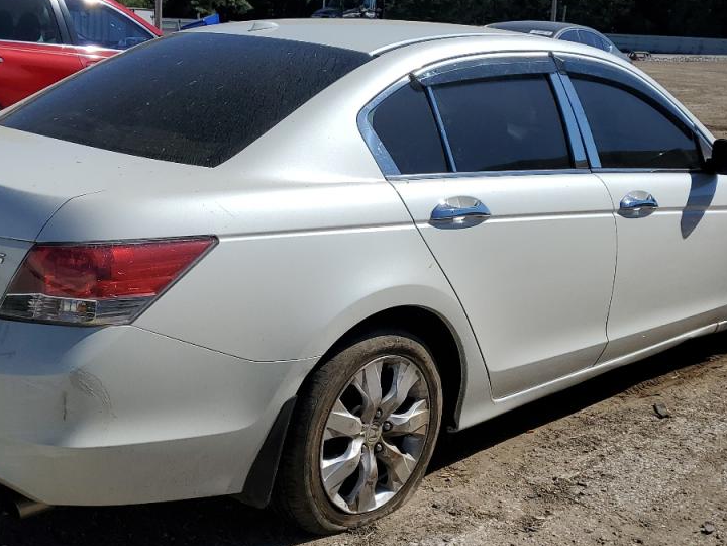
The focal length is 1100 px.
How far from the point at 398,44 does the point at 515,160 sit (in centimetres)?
61

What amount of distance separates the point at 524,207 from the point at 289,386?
1.22 meters

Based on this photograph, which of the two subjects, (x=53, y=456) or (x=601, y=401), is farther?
(x=601, y=401)

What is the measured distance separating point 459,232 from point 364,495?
929mm

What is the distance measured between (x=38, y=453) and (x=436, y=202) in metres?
1.52

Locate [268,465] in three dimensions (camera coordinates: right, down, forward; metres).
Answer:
(-0.28, 0.57, 3.26)

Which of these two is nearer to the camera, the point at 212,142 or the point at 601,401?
the point at 212,142

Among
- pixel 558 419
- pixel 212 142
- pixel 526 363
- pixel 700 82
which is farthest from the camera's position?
pixel 700 82

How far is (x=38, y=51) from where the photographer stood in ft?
29.1

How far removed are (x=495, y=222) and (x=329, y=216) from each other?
0.77m

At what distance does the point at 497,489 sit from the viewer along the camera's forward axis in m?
4.10

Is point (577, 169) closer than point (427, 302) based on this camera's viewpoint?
No

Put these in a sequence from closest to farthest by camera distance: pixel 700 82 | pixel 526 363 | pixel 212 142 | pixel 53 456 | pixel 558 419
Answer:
1. pixel 53 456
2. pixel 212 142
3. pixel 526 363
4. pixel 558 419
5. pixel 700 82

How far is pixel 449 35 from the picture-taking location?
413cm

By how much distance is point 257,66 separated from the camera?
12.7 feet

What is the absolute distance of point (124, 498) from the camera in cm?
305

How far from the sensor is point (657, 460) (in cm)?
444

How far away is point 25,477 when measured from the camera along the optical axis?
115 inches

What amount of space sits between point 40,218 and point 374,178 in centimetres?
111

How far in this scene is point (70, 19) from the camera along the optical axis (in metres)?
9.25

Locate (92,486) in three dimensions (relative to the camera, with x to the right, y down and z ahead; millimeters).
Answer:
(-739, 582, 2976)

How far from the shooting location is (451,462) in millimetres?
4357

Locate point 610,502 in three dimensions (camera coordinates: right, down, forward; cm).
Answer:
(89, 83, 405)
